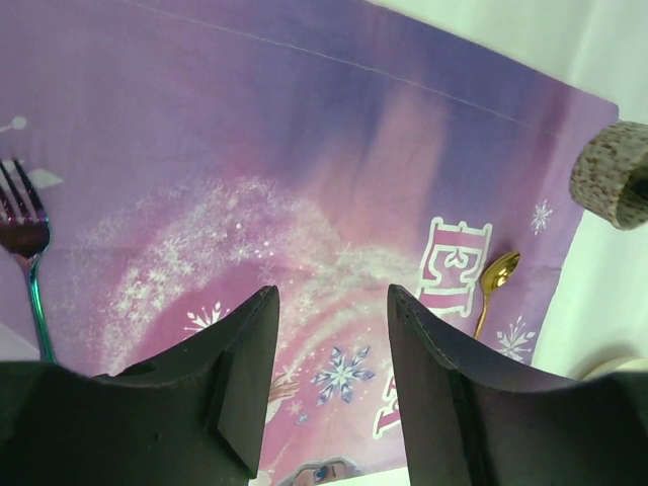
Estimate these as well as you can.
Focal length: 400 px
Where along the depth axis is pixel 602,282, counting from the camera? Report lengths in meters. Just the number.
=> 0.480
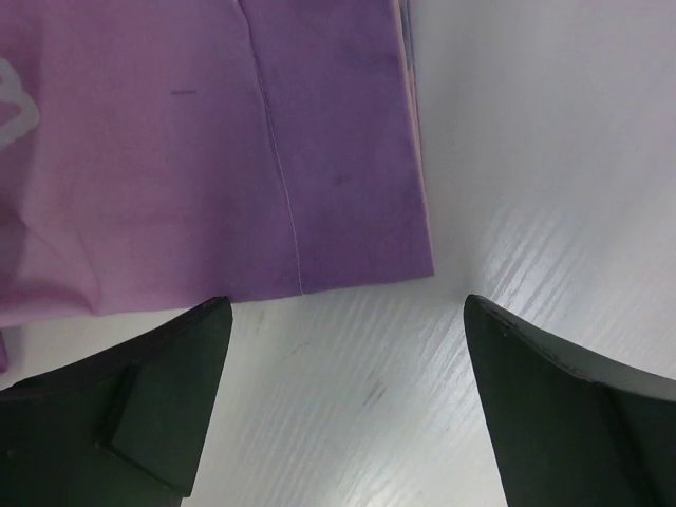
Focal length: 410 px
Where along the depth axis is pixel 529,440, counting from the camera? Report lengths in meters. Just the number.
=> 0.096
